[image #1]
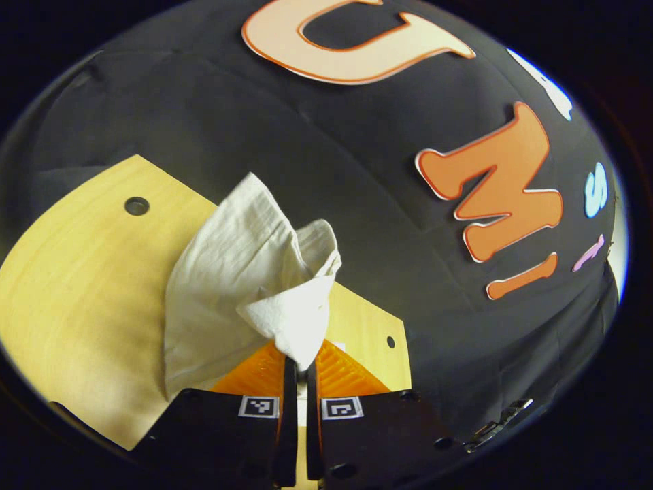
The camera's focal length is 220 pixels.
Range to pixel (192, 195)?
The depth is 17.3 in.
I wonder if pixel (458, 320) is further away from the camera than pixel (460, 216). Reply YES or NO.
YES.
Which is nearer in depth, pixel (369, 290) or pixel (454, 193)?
Should be pixel (454, 193).
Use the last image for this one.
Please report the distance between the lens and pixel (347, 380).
Roughly 3.3 in from the viewpoint.
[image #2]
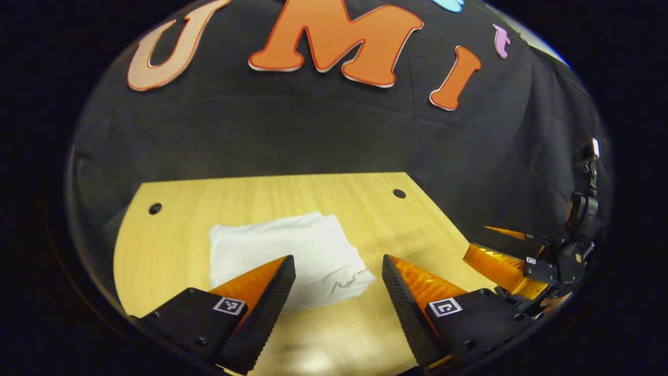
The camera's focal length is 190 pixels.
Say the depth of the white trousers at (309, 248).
Depth: 16.6 in.
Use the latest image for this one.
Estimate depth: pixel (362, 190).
The camera is 26.0 in from pixel (362, 190).
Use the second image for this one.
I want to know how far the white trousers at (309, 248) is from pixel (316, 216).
The distance is about 4.3 in.
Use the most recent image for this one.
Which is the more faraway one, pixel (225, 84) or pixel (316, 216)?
Pixel (316, 216), it's more distant.
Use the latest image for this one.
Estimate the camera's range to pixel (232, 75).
It's 12.1 in away.
